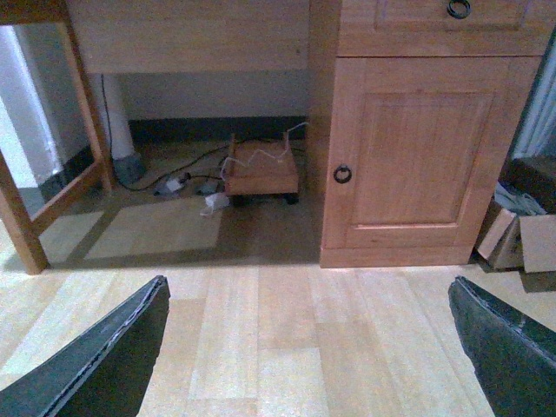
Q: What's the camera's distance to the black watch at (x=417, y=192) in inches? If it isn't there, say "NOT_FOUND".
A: NOT_FOUND
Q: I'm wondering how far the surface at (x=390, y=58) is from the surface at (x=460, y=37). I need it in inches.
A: ~5.3 inches
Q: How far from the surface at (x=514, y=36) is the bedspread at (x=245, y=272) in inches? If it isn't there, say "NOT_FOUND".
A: NOT_FOUND
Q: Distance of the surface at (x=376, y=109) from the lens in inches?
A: Looks like 28.4 inches.
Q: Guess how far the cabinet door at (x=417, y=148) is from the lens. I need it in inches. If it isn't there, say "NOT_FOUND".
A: I'd estimate 30.1 inches.
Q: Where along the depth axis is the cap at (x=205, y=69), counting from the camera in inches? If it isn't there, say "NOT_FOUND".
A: NOT_FOUND
